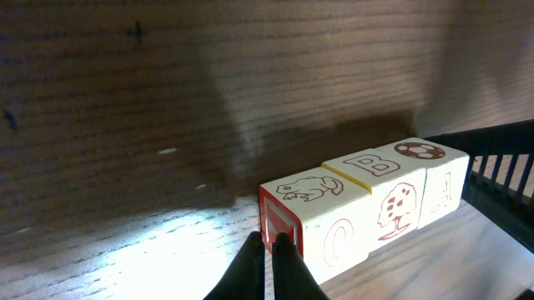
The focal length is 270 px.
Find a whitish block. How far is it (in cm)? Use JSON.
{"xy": [315, 205], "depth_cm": 9.1}
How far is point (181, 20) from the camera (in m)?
0.077
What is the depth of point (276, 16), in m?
0.089
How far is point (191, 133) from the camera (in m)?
0.089
